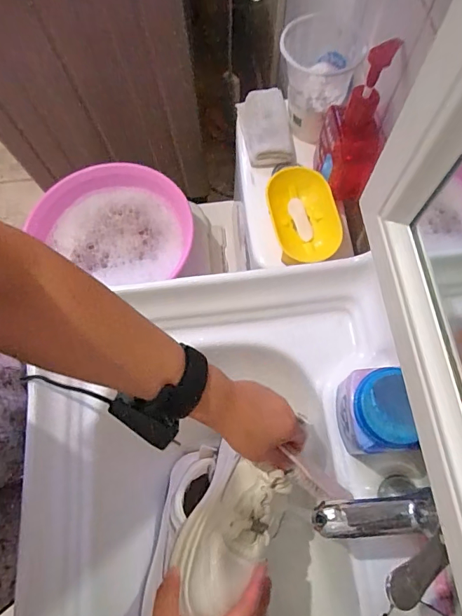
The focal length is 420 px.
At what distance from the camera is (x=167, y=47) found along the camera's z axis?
3.387ft

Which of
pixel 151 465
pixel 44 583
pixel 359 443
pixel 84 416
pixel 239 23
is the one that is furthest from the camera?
pixel 239 23

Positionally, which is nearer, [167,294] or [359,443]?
[359,443]

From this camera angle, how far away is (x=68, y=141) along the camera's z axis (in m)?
1.167

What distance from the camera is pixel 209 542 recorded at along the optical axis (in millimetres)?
441

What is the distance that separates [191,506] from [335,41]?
0.698 metres

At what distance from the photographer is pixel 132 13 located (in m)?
0.929

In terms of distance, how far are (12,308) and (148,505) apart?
0.392 metres

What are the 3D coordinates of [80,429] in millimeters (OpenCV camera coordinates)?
(-183, 149, 537)

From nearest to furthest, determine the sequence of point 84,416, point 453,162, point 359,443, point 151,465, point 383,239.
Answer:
point 453,162
point 383,239
point 359,443
point 84,416
point 151,465

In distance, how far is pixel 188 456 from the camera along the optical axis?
0.623 meters

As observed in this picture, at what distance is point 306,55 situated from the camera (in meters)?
0.626

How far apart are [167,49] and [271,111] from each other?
0.517m

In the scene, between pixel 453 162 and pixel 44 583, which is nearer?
pixel 453 162

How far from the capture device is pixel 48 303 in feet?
1.034

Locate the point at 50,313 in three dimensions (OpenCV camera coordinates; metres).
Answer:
(-0.130, 0.003, 0.316)

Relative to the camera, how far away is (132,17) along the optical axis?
0.941 metres

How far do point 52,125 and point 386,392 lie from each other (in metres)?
1.102

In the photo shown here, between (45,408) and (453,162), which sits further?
(45,408)

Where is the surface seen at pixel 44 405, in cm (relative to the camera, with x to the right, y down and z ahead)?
(-22.1, 11.5, 52.3)

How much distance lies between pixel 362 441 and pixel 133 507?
340 mm

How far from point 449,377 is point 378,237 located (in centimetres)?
9.8

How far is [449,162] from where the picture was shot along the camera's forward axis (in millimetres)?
181
